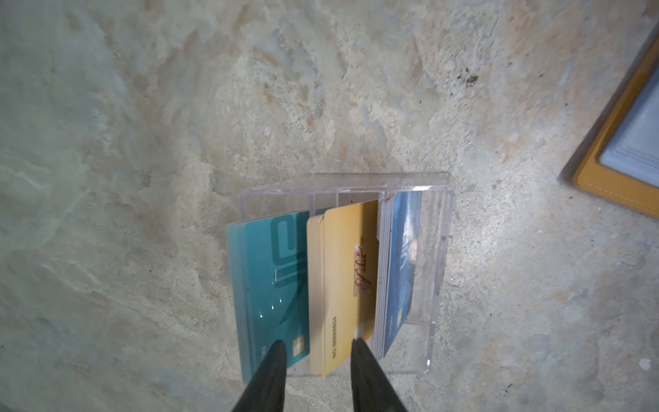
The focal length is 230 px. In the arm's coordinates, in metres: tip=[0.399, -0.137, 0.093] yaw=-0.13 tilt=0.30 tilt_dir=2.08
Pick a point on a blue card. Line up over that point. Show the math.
Blue card: at (266, 243)
Going straight down, the gripper lands at: (324, 313)
Error right in the picture ~ -0.029 m
Error up in the picture ~ 0.035 m
Picture right, in the arm's axes = (cos(yaw), sin(yaw)) = (cos(-0.13), sin(-0.13)) = (0.992, -0.130)
Picture up, in the arm's axes = (-sin(yaw), cos(yaw)) = (0.130, 0.992)
Move = error right * picture right + error up * picture up = -0.029 * (0.992, -0.130) + 0.035 * (0.130, 0.992) = (-0.024, 0.038) m
Goal = tip + move = (0.399, -0.137) + (-0.024, 0.038) = (0.375, -0.099) m
Distance to move = sqrt((-0.024)**2 + 0.038**2) = 0.045 m
Lined up before the move (within 0.02 m)? 0.045 >= 0.02, so no
